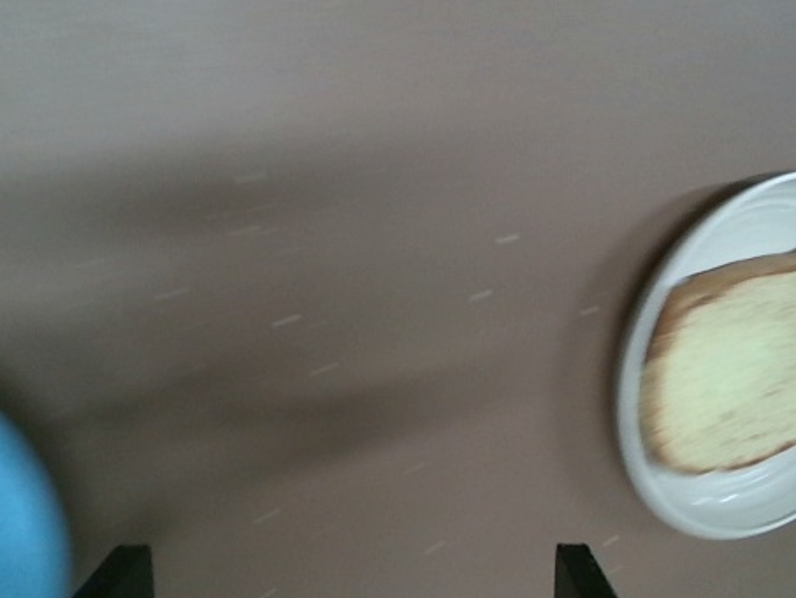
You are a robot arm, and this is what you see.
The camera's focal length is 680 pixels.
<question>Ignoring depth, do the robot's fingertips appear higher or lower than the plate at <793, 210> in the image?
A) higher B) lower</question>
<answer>B</answer>
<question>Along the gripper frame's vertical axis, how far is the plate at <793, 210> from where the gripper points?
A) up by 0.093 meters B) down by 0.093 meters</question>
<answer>A</answer>
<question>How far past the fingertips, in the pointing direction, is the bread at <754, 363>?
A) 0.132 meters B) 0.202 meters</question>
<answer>B</answer>
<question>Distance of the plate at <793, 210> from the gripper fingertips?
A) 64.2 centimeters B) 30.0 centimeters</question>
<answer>B</answer>
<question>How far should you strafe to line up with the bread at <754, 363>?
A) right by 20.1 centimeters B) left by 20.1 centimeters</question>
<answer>A</answer>
